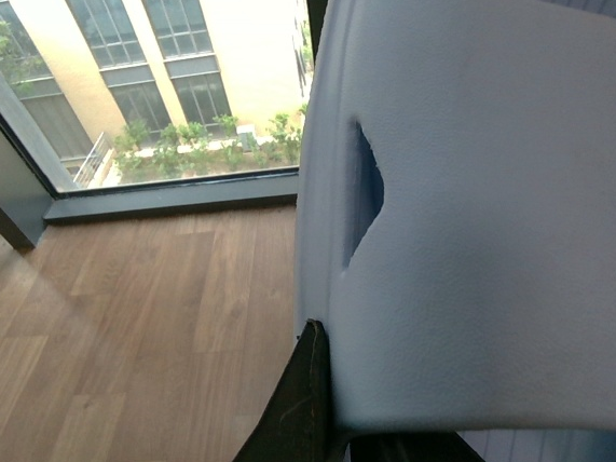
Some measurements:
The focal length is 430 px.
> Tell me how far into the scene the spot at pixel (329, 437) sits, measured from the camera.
2.7 in.
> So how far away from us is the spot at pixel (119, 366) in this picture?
29.4 in.
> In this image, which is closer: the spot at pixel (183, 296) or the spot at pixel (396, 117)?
The spot at pixel (396, 117).
